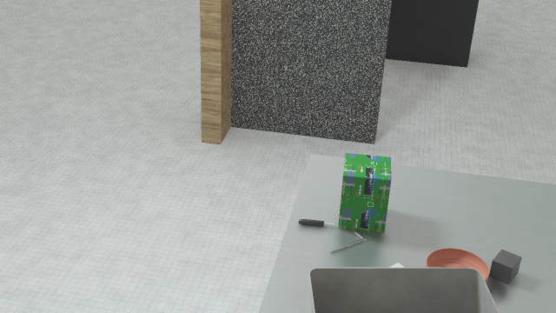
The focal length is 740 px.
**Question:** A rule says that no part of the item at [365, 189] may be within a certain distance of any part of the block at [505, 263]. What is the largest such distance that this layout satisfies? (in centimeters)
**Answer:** 17.1 centimeters

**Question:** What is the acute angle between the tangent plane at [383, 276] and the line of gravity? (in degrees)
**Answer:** 0°

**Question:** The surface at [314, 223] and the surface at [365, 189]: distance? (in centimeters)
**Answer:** 10.2 centimeters

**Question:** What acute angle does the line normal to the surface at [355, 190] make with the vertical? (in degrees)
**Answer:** 90°

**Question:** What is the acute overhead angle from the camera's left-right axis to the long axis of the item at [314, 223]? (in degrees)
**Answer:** 6°

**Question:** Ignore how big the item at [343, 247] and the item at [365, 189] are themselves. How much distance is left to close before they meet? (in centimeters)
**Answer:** 0.5 centimeters

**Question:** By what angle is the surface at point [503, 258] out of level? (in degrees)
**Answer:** 1°

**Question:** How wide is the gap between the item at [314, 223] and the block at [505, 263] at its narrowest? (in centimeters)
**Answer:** 24.1 centimeters

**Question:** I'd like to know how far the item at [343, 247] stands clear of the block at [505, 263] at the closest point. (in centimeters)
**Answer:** 18.6 centimeters

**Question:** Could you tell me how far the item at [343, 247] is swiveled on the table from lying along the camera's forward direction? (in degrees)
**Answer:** 55°

